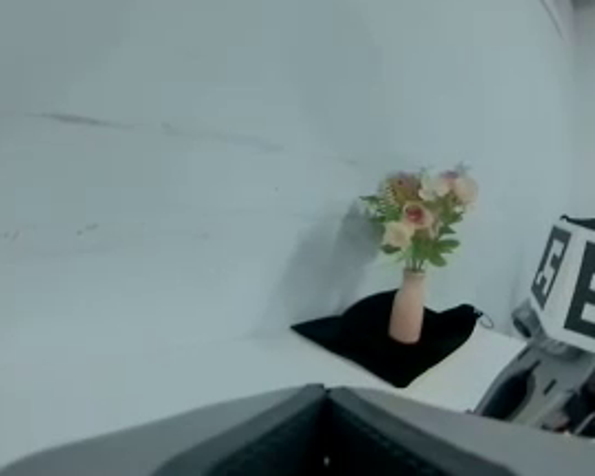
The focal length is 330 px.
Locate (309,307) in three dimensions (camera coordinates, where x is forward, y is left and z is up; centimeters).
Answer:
(61.1, -2.1, -12.9)

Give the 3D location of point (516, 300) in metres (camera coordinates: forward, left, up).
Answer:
(1.379, -1.039, -0.313)

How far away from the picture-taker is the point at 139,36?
0.367 m

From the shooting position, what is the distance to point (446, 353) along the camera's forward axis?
519mm

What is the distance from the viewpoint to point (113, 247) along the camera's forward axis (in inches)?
15.87

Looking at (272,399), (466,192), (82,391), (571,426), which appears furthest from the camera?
(466,192)

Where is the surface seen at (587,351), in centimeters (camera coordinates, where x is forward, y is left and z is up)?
(14.1, -15.9, -6.6)

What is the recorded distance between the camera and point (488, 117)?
3.012 feet

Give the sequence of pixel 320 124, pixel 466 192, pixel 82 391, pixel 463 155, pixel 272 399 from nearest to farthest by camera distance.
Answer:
pixel 272 399
pixel 82 391
pixel 466 192
pixel 320 124
pixel 463 155

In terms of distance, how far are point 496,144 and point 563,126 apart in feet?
3.432

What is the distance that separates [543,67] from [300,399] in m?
1.840

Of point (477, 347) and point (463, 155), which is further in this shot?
point (463, 155)

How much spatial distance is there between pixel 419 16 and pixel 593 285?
0.774 meters

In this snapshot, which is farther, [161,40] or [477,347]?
[477,347]

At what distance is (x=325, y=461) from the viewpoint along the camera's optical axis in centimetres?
10.1

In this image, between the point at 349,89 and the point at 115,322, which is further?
the point at 349,89

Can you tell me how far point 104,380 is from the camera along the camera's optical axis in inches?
14.60

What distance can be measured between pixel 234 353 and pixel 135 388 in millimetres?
154

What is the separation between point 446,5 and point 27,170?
0.972 m

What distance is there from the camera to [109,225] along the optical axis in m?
0.395

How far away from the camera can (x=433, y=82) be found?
2.365 ft

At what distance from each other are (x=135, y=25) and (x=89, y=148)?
0.166 meters

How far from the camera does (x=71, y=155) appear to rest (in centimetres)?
35.4
